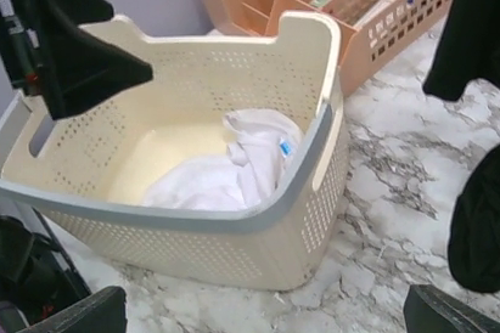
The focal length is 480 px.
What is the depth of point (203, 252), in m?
0.490
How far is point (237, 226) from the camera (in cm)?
40.6
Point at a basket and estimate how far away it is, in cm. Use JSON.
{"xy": [97, 161], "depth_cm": 68.6}
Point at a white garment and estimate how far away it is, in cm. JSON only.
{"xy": [235, 181], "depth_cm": 60.6}
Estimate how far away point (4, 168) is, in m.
0.538
